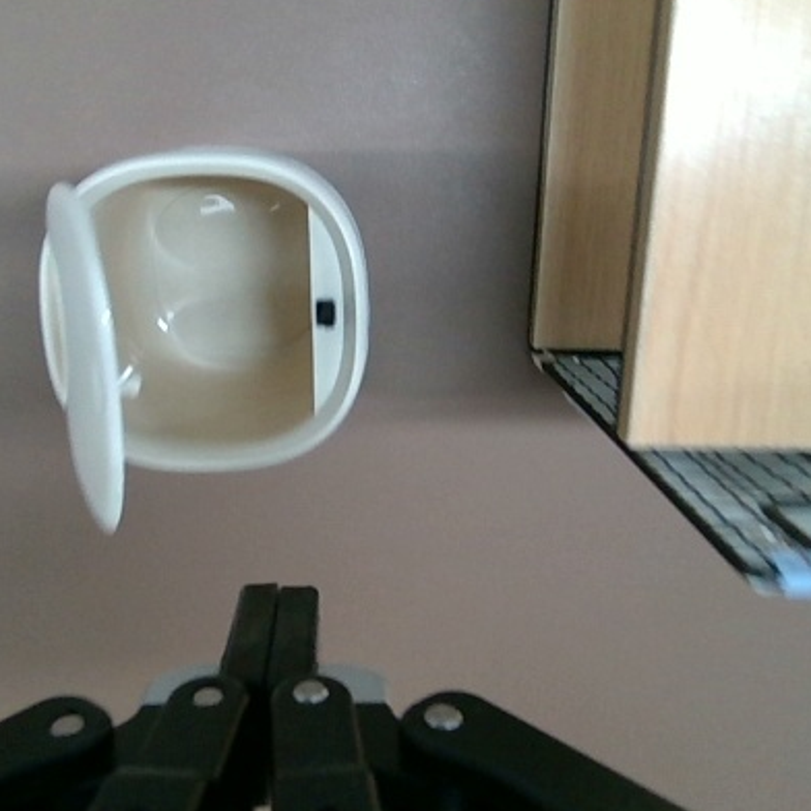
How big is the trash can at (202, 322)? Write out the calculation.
Actual span ≈ 13.5 cm
Opposite edges: (48, 366), (367, 277)
Span in the image = √((367 - 48)² + (366 - 277)²) = 331 px
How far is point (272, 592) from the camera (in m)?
0.15
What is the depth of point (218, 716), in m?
0.11
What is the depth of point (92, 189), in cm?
31.3
